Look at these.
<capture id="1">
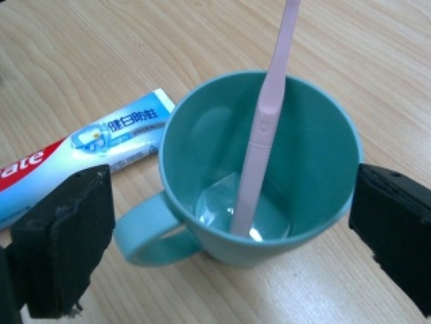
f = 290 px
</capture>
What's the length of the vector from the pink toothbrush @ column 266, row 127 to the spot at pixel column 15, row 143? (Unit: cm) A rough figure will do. 23
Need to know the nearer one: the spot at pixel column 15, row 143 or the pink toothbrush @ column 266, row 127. pink toothbrush @ column 266, row 127
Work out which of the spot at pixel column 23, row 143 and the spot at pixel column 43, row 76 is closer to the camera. spot at pixel column 23, row 143
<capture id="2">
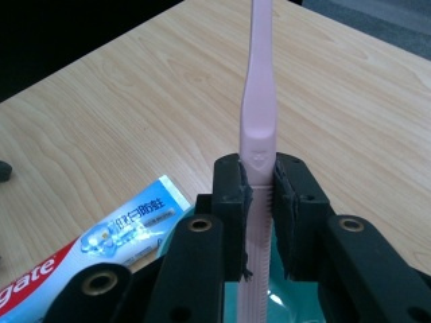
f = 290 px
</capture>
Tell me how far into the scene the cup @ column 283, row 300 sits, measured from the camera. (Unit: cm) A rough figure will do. 21
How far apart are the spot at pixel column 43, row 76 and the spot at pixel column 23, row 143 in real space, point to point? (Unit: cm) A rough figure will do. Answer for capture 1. 8
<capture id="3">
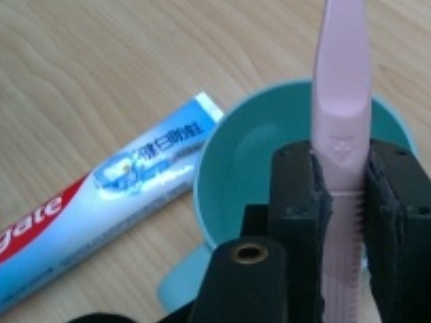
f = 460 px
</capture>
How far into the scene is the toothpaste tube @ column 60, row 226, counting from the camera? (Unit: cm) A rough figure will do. 28
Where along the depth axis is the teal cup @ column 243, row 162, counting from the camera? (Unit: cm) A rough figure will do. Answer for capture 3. 21
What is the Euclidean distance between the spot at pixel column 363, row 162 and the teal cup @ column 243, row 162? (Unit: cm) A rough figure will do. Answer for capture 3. 12
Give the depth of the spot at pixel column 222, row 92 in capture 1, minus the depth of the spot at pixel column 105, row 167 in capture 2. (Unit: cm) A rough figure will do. -16
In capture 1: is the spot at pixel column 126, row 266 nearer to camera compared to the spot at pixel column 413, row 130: Yes
